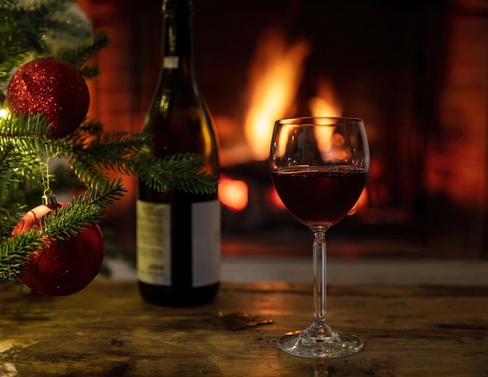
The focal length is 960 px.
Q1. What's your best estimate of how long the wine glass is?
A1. 7.5 in.

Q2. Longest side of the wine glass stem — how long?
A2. 3.1 in.

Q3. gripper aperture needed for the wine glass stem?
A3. 0.4 in.

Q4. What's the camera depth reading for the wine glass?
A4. 30.4 in.

